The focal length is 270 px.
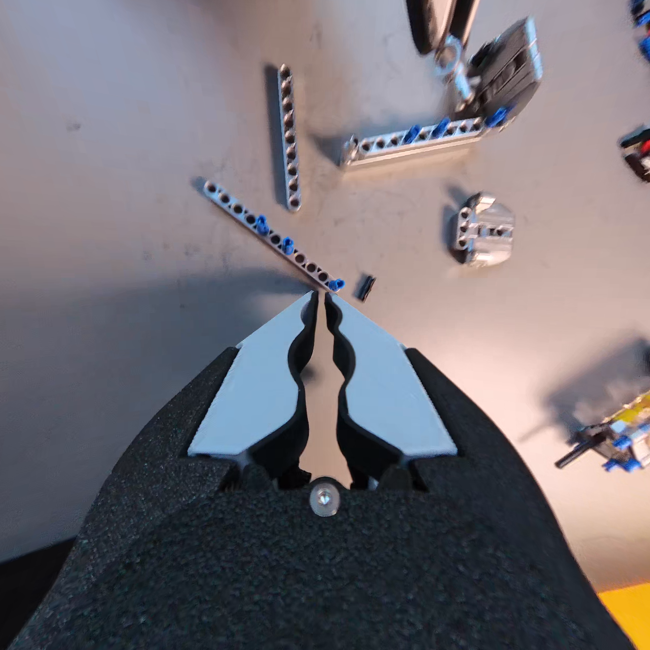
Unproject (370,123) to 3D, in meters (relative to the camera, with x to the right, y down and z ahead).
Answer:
(0.026, -0.115, 0.155)

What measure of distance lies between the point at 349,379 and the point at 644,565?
321mm

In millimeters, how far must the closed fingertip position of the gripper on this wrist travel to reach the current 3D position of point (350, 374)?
72

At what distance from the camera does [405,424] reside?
0.071 m

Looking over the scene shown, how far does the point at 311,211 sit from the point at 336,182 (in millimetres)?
21

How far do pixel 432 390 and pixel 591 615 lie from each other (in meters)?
0.047

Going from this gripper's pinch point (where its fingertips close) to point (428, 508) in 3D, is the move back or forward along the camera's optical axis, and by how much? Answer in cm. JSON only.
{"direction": "back", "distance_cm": 10.2}

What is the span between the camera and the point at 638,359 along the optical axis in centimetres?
19.6

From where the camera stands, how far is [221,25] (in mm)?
140

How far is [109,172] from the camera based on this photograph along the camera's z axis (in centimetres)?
13.8

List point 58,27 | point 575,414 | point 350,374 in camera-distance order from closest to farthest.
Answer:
point 350,374, point 58,27, point 575,414

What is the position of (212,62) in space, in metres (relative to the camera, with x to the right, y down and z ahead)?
(-0.058, -0.136, 0.141)

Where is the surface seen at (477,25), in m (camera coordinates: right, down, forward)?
(0.089, -0.175, 0.159)

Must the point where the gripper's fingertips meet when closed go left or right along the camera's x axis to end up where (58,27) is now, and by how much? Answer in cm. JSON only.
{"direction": "left", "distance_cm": 12.7}

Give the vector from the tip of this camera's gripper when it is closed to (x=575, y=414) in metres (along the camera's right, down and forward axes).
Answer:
(0.176, 0.077, 0.039)

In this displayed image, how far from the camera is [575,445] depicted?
0.194 metres

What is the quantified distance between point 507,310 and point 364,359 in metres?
0.138

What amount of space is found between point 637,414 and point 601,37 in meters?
0.237

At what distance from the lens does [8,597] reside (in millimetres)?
130

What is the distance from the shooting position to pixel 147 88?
0.137 m

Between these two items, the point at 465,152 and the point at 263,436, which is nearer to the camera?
the point at 263,436

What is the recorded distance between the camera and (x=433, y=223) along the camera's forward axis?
166 millimetres

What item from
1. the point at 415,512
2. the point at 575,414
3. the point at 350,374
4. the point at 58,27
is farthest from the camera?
the point at 575,414

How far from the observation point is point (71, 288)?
0.457ft

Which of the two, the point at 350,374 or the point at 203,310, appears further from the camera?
the point at 203,310

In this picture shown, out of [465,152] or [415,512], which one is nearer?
[415,512]

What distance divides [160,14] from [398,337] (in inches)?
8.20
